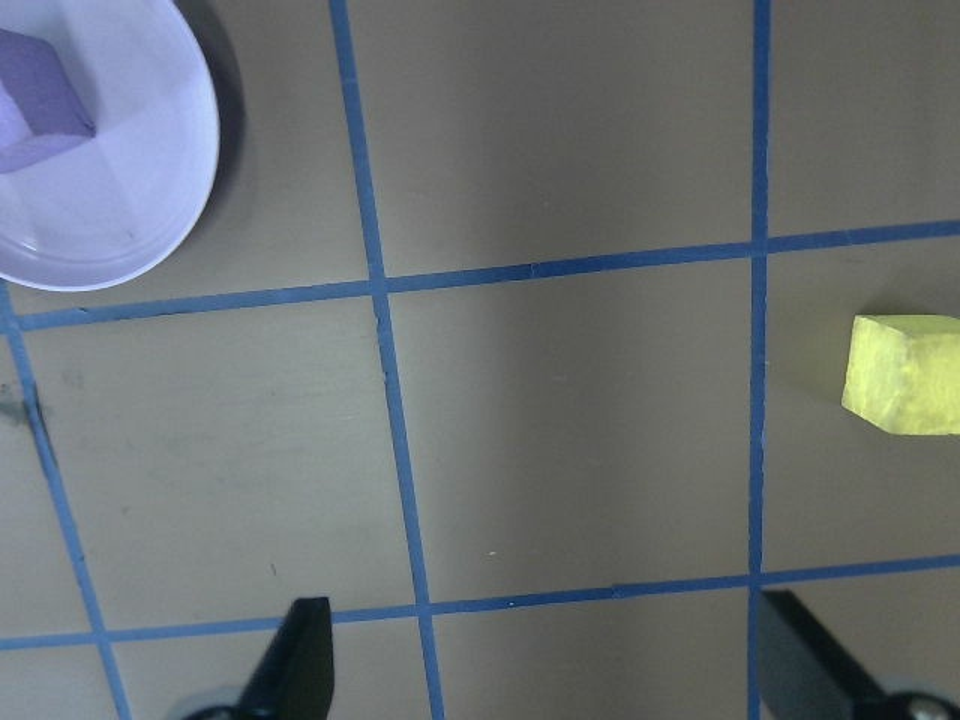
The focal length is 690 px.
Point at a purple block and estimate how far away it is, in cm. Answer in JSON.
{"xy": [45, 120], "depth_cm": 36.9}
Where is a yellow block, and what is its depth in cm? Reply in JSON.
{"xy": [902, 389], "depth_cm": 39.9}
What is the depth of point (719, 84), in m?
0.409
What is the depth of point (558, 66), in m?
0.406
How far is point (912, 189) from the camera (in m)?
0.425
